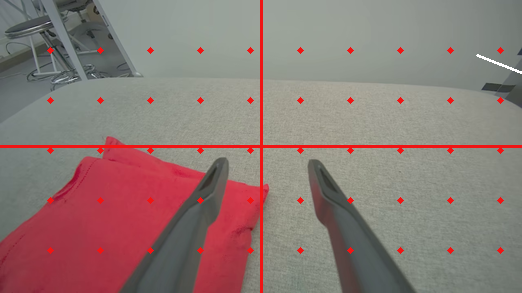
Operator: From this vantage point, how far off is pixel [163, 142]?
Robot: About 29.0 centimeters from the camera.
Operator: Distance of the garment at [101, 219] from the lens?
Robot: Maybe 19.3 centimeters.
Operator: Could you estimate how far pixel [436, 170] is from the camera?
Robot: 22.2 centimeters, roughly.
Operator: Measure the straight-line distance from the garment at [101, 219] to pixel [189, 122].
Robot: Best guess: 17.3 centimeters.
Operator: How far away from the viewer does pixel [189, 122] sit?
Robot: About 31.9 centimeters.
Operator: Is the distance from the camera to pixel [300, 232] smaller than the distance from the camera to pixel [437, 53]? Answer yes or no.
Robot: Yes
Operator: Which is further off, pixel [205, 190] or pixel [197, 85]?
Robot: Looks like pixel [197, 85].
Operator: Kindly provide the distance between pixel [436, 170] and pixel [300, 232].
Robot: My estimate is 17.5 centimeters.
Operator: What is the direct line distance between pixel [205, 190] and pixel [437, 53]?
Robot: Straight line: 63.0 centimeters.
